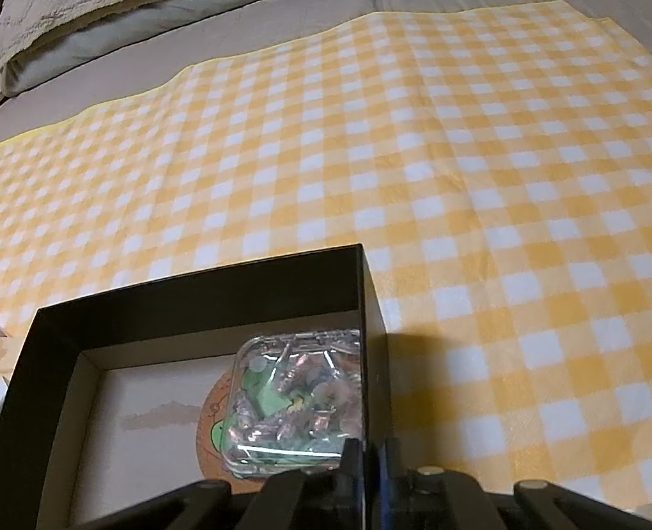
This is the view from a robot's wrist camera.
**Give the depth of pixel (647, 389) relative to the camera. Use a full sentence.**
Measured from the camera, pixel (647, 389) is 18.6 cm away.

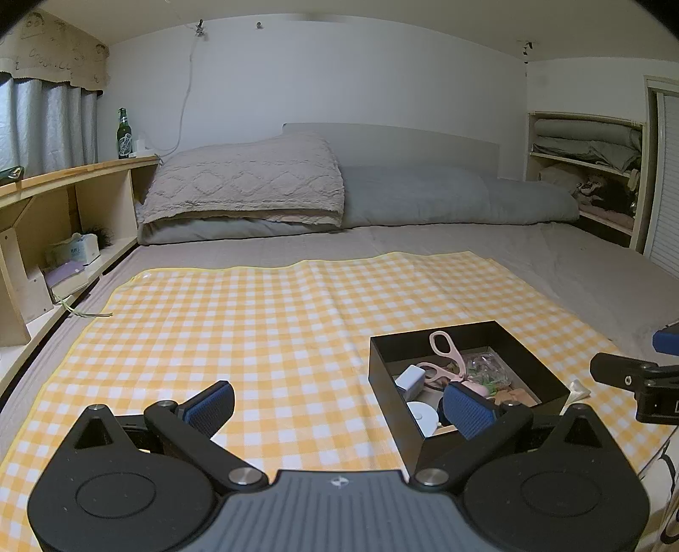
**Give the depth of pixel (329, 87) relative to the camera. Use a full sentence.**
Measured from the camera, pixel (329, 87) is 114.9 cm away.

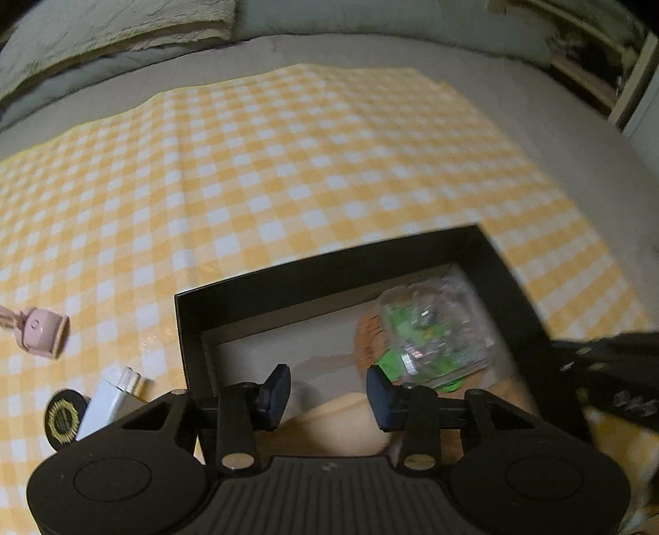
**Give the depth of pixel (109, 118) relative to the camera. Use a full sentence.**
Measured from the camera, pixel (109, 118) is 34.4 cm away.

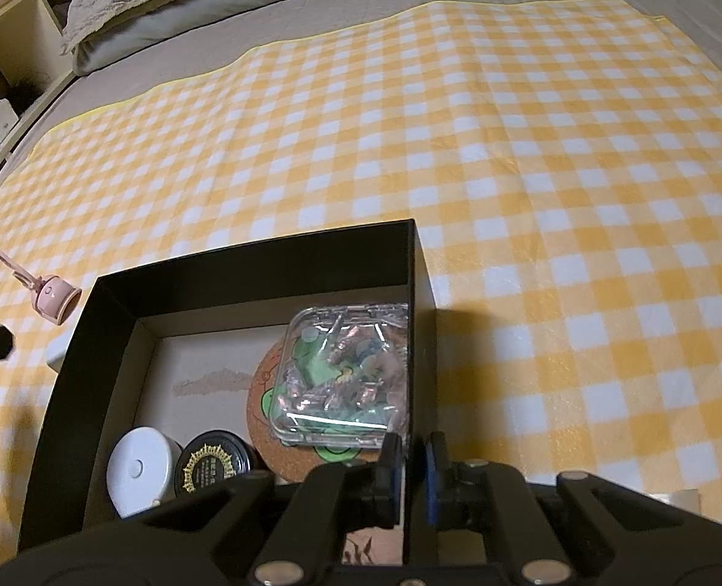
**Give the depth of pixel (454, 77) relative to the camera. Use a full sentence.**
Measured from the camera, pixel (454, 77) is 38.6 cm away.

